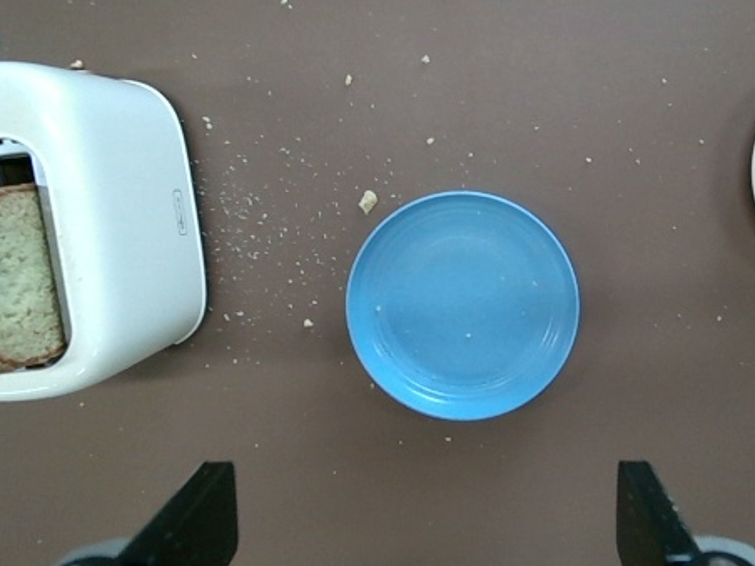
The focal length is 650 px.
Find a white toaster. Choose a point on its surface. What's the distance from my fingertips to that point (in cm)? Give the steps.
Where the fingertips would meet: pixel (430, 475), depth ≈ 16.4 cm
White toaster: pixel (99, 141), depth ≈ 42.9 cm
Ahead = object depth - fingertip depth = 42.9 - 16.4 = 26.5 cm
Right of the fingertips ≈ -23.8 cm
Down from the fingertips ≈ -12.2 cm
Distance = √(ahead² + right² + down²) = √(26.5² + (-23.8)² + (-12.2)²) = 37.7 cm
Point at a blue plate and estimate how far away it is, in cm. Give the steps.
Location: (461, 294)
Edges: (346, 306), (578, 306)
Apparent span = 578 - 346 = 232 px
Physical span ≈ 19.7 cm
Distance from the camera = focal length · physical span / apparent span = 650 · 19.7 / 232 = 55.2 cm
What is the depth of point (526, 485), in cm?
58.7
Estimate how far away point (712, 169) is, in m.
0.552
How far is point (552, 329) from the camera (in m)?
0.558
